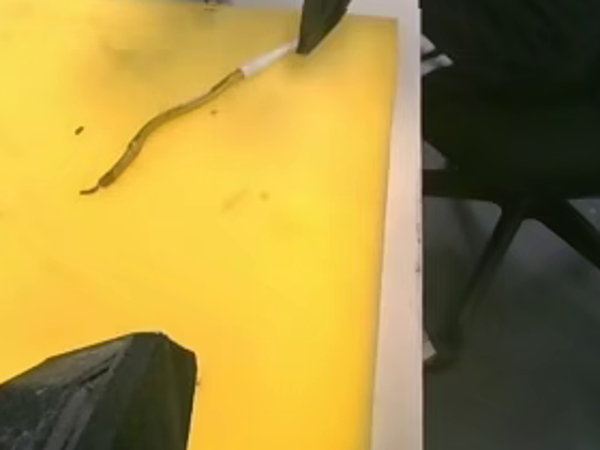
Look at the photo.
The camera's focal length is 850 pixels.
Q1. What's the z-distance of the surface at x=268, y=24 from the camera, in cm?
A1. 37.0 centimetres

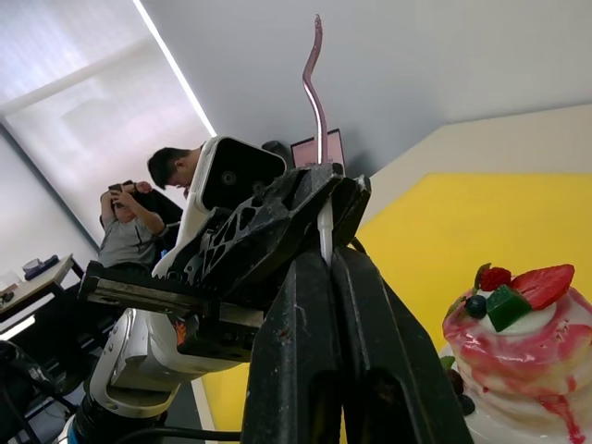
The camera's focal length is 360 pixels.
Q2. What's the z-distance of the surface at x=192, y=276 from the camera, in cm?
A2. 14.9 centimetres

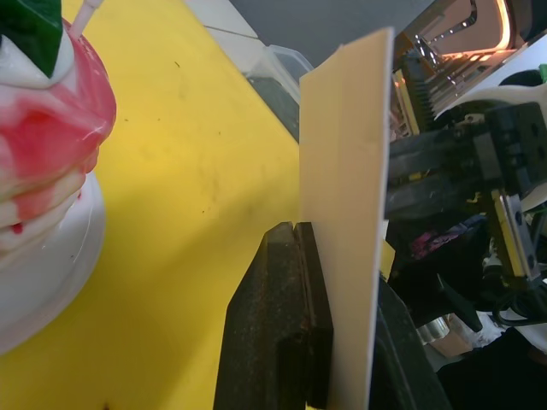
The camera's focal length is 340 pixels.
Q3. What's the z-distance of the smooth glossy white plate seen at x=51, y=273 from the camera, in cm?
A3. 11.5 centimetres

